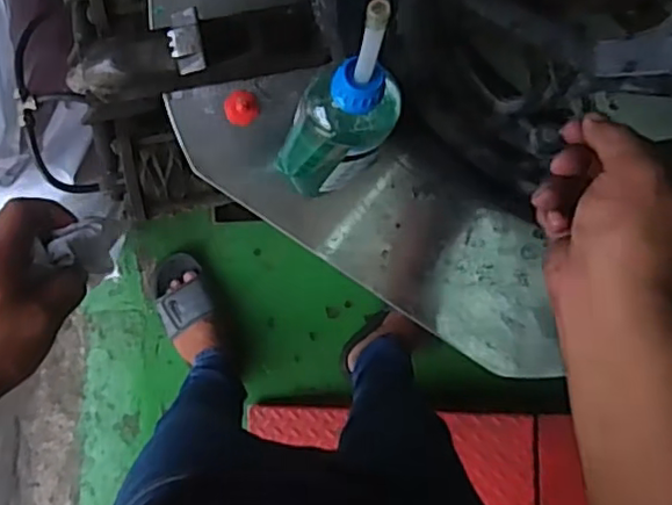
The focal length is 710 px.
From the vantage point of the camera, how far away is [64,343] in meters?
1.311

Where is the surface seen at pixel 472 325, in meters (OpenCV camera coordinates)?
(0.112, 0.060, 0.626)

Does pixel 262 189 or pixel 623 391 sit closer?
pixel 623 391

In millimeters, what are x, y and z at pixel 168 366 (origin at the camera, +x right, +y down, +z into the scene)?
(-314, 212, 1311)

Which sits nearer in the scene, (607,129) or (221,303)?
(607,129)

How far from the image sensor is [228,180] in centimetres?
55.5

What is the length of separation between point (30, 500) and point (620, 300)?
52.00 inches

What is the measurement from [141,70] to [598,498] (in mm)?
396

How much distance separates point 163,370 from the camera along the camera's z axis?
1313mm

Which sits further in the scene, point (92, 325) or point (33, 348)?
point (92, 325)

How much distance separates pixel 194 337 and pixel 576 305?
93.6cm

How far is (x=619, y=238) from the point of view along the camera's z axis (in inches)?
15.84

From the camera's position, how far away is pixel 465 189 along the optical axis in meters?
0.583

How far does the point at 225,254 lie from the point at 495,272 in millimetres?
781

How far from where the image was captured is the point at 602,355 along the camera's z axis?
1.329 ft

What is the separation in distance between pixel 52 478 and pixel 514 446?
0.934 m

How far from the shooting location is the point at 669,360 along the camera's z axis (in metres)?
0.391

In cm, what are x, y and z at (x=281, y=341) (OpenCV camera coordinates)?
(-10.6, 16.6, 135.0)

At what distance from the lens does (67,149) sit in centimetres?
94.1

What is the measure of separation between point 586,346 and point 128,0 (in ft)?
1.421

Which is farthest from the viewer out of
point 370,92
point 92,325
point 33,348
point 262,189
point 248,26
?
point 92,325

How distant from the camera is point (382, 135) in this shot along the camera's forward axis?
0.440 metres

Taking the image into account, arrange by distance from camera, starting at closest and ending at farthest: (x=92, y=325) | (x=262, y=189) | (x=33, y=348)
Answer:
(x=33, y=348)
(x=262, y=189)
(x=92, y=325)
